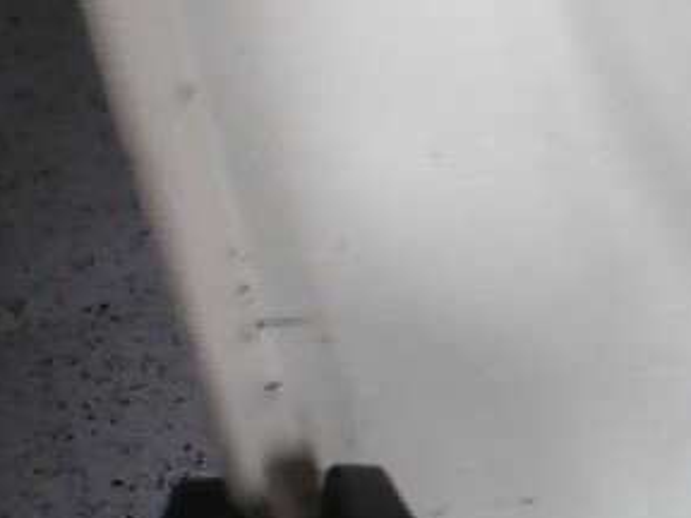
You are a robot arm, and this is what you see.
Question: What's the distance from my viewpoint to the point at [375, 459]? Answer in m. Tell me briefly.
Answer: The camera is 0.148 meters from the point at [375, 459].

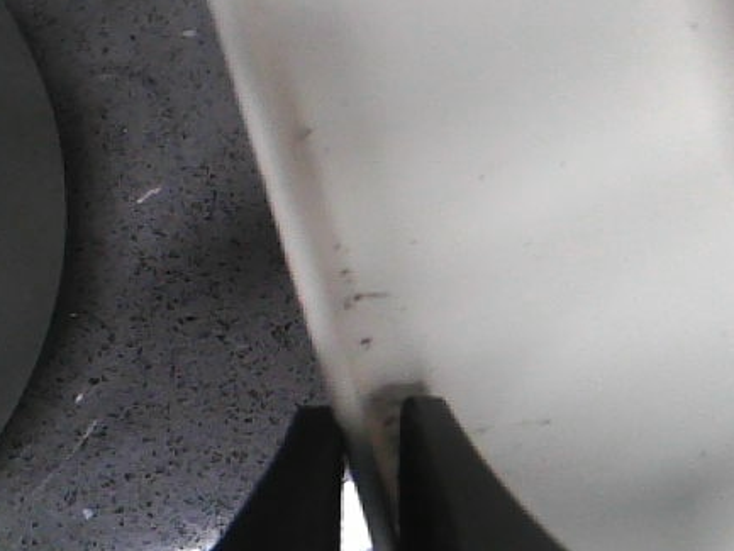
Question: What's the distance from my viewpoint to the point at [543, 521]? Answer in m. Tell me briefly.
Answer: The camera is 0.142 meters from the point at [543, 521].

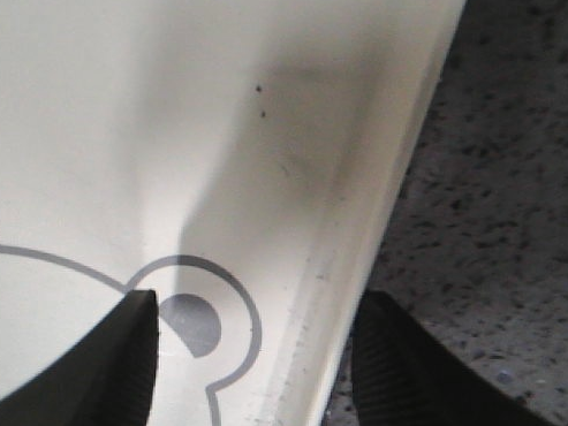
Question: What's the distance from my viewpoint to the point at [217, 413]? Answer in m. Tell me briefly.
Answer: The camera is 0.145 meters from the point at [217, 413].

